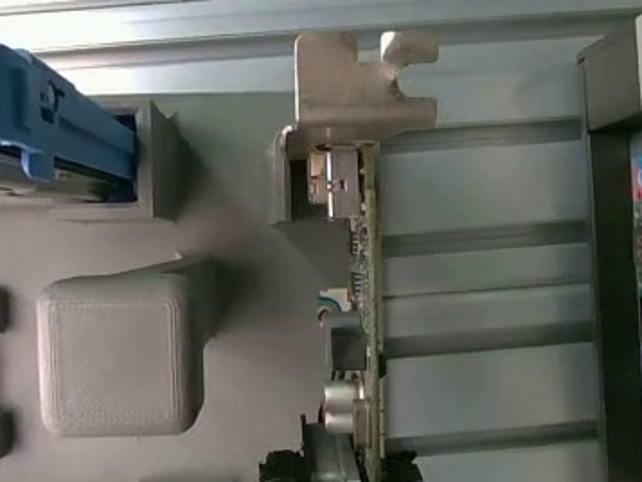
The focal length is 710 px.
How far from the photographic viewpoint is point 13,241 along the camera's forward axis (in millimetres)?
263

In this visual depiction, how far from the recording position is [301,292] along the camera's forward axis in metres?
0.270

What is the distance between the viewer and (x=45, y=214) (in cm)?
26.4

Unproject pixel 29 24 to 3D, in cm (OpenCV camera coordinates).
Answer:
(-11.1, -8.3, 26.8)

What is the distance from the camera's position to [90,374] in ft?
0.414

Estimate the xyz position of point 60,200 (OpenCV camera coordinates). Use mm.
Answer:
(-81, -12, 217)

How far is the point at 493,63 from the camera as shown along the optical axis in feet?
0.904

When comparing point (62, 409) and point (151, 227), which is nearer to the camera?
point (62, 409)

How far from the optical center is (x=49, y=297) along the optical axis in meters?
0.127

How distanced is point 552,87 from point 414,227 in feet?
0.248

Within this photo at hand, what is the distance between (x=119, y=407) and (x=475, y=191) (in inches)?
7.26

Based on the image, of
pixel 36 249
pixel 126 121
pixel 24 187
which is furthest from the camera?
pixel 36 249

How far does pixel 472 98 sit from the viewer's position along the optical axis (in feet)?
0.902

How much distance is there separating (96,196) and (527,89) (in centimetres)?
16.6

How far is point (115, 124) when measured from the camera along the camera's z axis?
20.5 centimetres

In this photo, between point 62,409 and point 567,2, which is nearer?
point 62,409

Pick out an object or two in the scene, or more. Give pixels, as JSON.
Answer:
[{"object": "gpu", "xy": [362, 292]}]

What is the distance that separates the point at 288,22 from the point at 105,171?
10.9 cm
